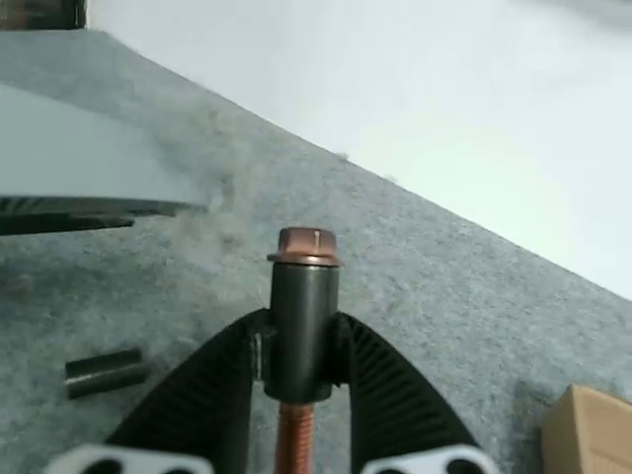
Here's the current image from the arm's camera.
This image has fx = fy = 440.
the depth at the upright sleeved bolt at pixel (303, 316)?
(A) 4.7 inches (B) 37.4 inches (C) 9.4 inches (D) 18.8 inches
A
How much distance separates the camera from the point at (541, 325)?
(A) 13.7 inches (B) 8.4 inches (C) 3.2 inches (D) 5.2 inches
A
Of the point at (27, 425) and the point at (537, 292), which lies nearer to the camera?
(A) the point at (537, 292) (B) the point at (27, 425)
B
